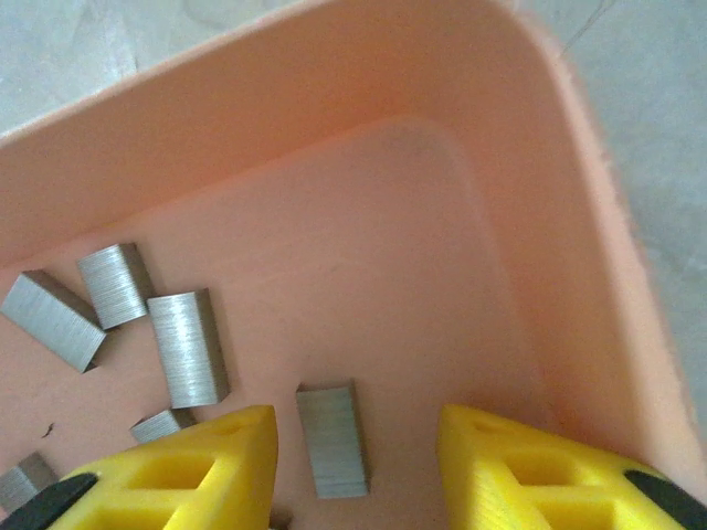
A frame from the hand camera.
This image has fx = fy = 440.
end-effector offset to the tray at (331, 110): Left: 0.00 metres, up: 0.06 metres, forward: 0.02 metres.
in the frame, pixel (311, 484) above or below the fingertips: Below.
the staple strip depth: 0.10 metres.
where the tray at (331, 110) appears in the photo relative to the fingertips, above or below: Above.
